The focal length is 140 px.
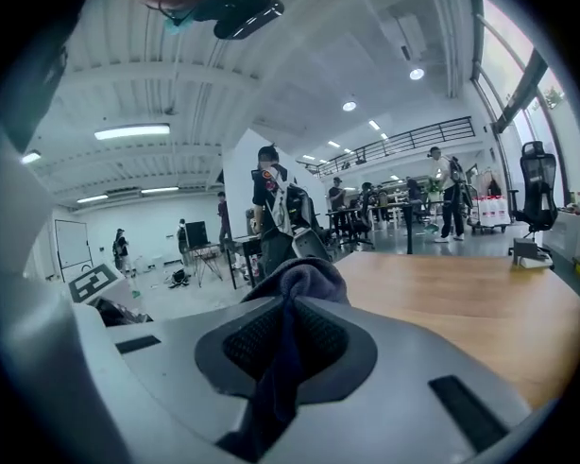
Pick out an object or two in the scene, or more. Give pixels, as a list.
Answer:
- dark blue cloth (299,279)

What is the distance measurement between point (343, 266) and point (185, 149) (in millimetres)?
3523

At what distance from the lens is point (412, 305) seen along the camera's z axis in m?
0.29

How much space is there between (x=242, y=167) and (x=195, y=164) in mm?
1571

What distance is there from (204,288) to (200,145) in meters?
2.94

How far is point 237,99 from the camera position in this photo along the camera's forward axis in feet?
5.17

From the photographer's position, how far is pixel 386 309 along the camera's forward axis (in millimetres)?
310

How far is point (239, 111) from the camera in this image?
1.72 m

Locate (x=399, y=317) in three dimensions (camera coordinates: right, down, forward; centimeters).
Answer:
(26.6, 21.1, 26.9)

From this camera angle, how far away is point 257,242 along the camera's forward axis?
144.6 centimetres

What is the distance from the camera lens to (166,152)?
2.17 metres

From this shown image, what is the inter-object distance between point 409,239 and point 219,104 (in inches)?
119.34

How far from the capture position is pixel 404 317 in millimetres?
262

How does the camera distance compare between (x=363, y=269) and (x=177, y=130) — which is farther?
(x=177, y=130)

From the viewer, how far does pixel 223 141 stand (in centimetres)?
250.7

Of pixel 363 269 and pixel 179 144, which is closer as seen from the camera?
pixel 363 269

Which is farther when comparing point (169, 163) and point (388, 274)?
point (169, 163)

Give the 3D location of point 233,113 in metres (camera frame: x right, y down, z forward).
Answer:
(-0.935, -1.945, 1.847)
